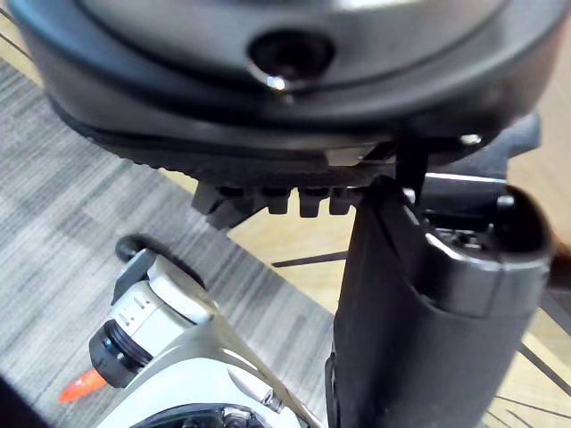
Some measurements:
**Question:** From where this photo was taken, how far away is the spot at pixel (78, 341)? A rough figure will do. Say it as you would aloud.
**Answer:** fifty-five centimetres

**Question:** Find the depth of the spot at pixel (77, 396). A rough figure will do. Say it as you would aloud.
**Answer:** fifty-four centimetres

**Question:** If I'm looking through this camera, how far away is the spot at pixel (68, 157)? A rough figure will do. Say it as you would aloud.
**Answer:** fifty-eight centimetres

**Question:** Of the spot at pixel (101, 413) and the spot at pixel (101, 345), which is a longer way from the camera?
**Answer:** the spot at pixel (101, 413)

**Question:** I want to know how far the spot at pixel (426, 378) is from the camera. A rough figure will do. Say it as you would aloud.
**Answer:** six centimetres

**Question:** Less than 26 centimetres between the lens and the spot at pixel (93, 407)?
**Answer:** no

